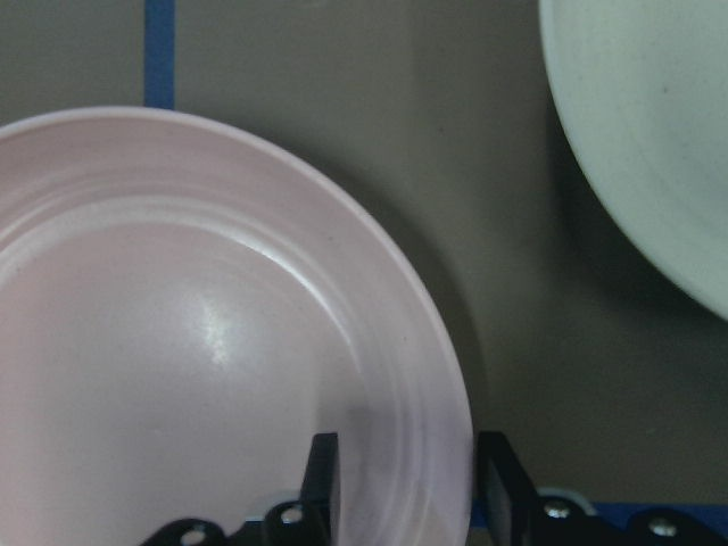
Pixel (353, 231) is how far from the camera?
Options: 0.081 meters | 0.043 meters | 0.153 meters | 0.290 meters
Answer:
0.153 meters
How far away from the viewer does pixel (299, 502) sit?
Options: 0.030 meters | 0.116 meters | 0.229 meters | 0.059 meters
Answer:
0.116 meters
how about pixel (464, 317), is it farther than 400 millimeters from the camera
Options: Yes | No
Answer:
No
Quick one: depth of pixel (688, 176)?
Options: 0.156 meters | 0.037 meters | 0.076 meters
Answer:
0.156 meters
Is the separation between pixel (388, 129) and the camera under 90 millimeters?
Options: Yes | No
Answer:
No
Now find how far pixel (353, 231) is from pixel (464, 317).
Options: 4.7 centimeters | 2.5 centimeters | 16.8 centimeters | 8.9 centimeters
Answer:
4.7 centimeters
